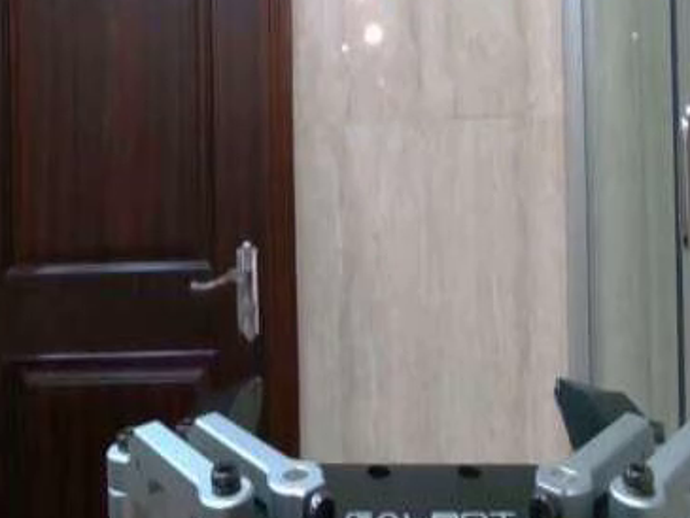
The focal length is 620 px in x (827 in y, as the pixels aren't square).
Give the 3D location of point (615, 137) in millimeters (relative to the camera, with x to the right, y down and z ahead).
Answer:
(413, -139, 903)

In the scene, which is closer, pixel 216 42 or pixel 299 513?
pixel 299 513

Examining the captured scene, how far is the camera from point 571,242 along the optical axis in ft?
3.094

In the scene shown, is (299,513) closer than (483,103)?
Yes

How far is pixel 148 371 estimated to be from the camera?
1140mm

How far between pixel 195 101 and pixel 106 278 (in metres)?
0.291

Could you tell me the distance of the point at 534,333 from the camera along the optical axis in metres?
0.971

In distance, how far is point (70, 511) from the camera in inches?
45.88

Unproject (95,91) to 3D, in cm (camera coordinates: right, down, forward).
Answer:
(-45.5, -23.2, 113.7)

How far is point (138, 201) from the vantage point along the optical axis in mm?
1136

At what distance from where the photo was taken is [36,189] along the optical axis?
3.794 feet

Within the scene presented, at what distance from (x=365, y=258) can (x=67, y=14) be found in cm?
65.8

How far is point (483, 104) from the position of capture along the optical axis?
3.169 ft

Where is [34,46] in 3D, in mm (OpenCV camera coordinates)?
(-571, -297, 1146)

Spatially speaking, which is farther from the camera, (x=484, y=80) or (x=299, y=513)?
(x=484, y=80)

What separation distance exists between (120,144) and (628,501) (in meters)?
1.134

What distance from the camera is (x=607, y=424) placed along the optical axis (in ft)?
0.495

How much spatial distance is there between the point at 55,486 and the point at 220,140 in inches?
21.96

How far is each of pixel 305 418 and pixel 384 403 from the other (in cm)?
13.0

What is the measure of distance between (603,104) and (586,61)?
5.7 centimetres

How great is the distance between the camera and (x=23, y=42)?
1148 millimetres
